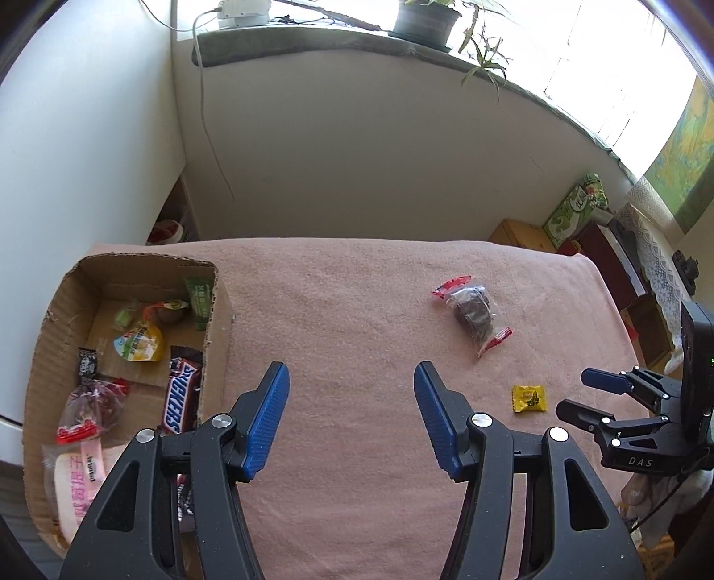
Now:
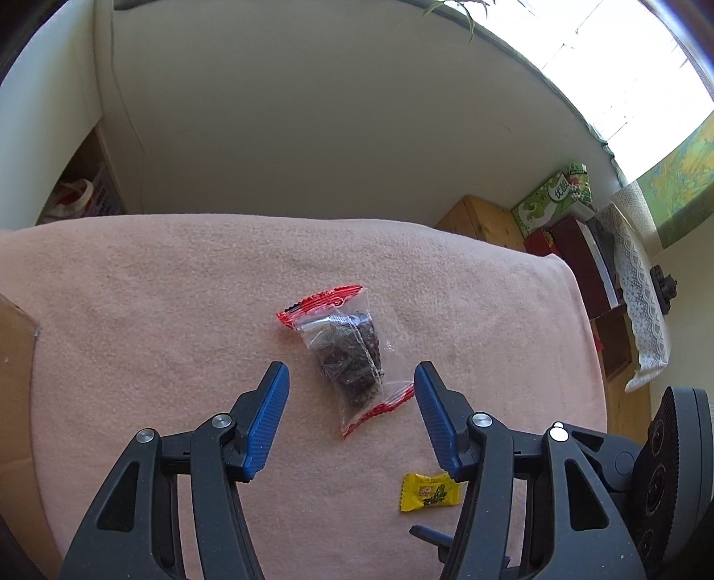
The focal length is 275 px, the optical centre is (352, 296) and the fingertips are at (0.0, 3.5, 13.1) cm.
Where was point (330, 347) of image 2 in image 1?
[468, 303]
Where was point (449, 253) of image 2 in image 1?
[509, 257]
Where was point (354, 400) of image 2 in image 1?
[480, 337]
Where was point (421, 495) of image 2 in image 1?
[524, 399]
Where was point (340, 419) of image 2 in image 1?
[475, 348]
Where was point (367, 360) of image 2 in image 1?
[486, 309]
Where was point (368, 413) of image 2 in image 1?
[488, 344]
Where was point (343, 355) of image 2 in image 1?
[473, 308]
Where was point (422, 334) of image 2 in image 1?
[505, 303]
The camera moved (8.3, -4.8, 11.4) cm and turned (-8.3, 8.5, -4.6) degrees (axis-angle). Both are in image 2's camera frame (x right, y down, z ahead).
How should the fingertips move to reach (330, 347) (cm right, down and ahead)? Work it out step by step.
Same point in image 1: (468, 303)
Lens distortion: too large to triangulate
Depth ≈ 13.7 cm
Right of the camera = (x - centre x) · depth / focal length = (330 - 352) · 13.7 / 275 = -1.1 cm
Down from the camera = (y - centre y) · depth / focal length = (347 - 296) · 13.7 / 275 = 2.5 cm
Offset = (right, down, depth) - fingertips = (-1.1, 2.5, 13.7) - (0.0, 3.5, 13.1) = (-1.1, -1.0, 0.6) cm
Would closing now pinch that exact spot? maybe
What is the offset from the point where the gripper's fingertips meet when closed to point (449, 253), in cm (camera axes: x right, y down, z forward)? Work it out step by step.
Same point in image 1: (509, 257)
Lens distortion: too large to triangulate
Depth ≈ 22.3 cm
Right of the camera ≈ 8.3 cm
Down from the camera ≈ -3.7 cm
Offset = (right, down, depth) - fingertips = (8.3, -3.7, 22.3) - (0.0, 3.5, 13.1) = (8.3, -7.2, 9.2) cm
Would closing now pinch that exact spot? no
